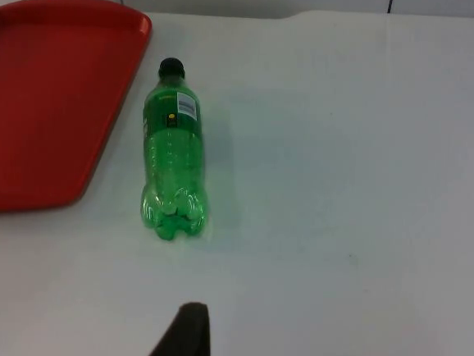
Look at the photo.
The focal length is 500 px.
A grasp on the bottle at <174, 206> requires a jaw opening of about 0.058 m.
